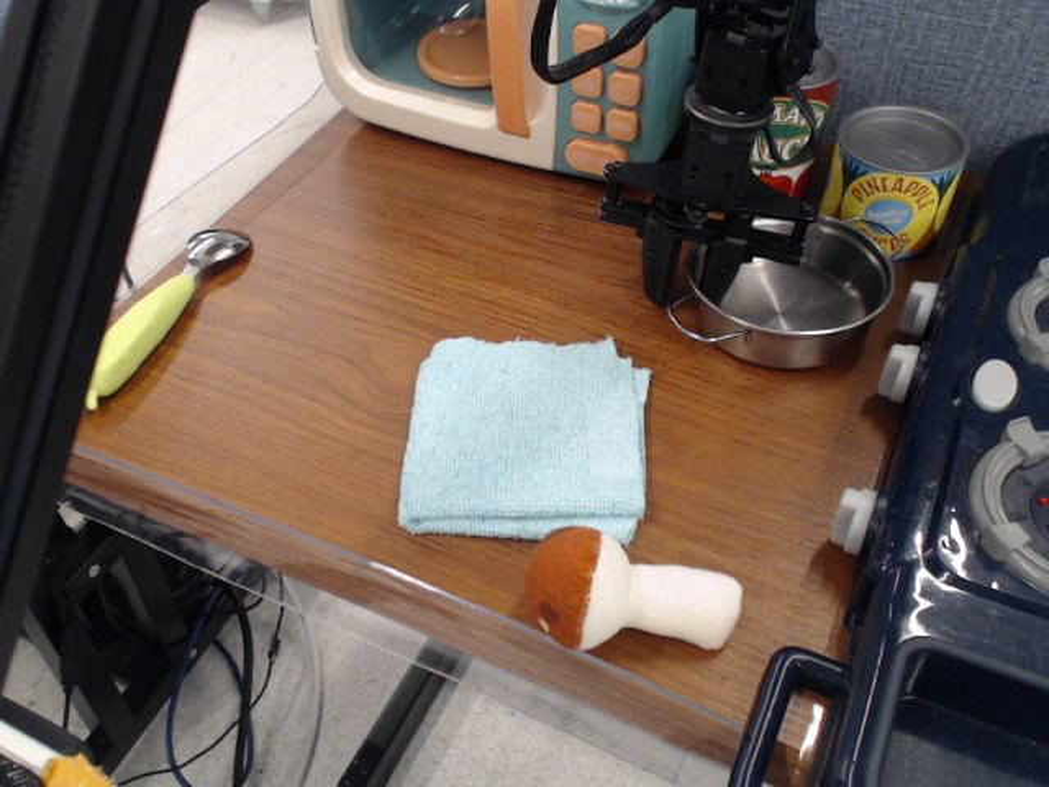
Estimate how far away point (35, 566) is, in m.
0.18
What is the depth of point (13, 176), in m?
0.16
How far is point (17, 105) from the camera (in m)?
0.16
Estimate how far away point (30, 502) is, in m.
0.18
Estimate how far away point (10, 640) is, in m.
0.19
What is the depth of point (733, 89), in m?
0.43
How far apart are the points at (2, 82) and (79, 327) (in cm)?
4.1
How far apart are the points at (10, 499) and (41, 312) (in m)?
0.04
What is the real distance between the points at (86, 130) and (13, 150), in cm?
1.2
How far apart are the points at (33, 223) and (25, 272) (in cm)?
0.8
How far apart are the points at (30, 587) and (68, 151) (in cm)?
8.2
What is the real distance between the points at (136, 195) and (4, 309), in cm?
2.9
